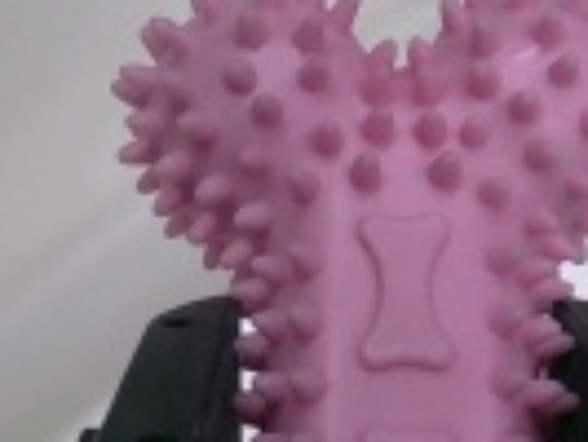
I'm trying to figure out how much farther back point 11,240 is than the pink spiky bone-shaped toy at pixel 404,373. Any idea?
5.7 inches

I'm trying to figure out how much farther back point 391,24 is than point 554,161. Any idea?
7.0 inches

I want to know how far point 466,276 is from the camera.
3.5 inches

